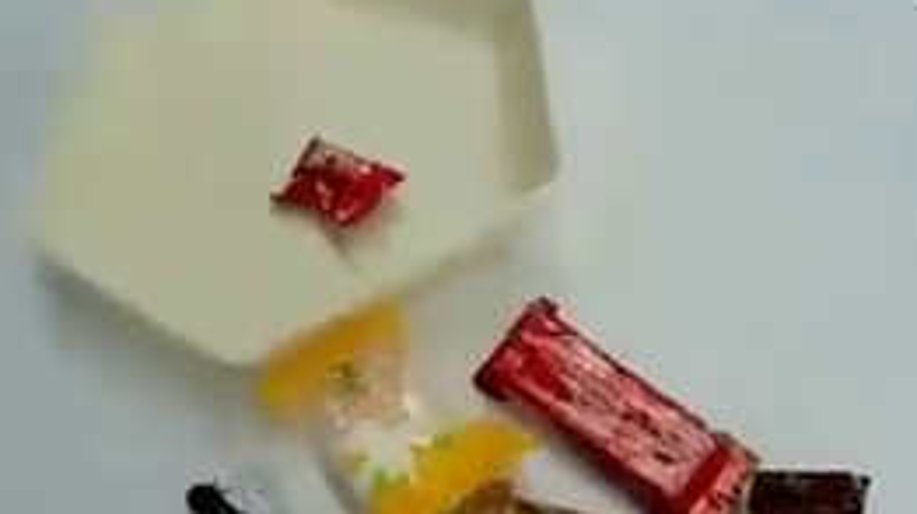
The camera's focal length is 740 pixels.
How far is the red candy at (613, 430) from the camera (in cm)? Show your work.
Real size ~ 2.6 cm
Opposite edges: (592, 459), (646, 386)
Size in the image = sqrt((646 - 592)**2 + (459 - 386)**2) = 91 px
Depth = focal length * real size / size in the image = 740 * 2.6 / 91 = 21.1 cm
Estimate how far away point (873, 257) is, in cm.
24.4
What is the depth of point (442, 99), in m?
0.296
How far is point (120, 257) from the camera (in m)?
0.257
